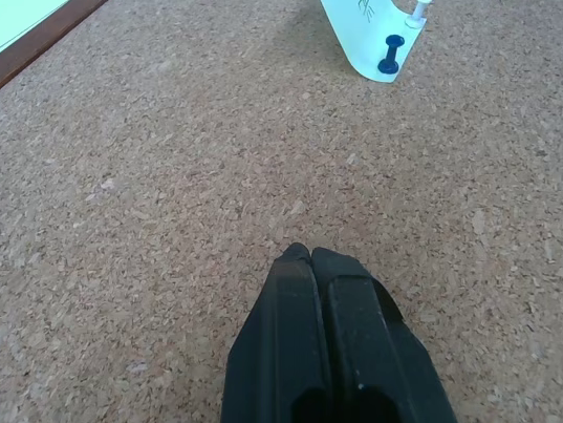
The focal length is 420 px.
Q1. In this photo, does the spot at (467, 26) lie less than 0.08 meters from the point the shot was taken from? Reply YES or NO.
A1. NO.

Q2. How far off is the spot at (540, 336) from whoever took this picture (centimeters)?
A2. 9.1 centimeters.

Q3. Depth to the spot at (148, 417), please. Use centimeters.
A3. 8.6 centimeters.

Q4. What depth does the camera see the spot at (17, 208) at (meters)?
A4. 0.128 meters.

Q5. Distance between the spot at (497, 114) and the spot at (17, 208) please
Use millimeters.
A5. 159 millimeters.

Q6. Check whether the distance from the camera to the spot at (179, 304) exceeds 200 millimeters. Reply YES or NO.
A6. NO.

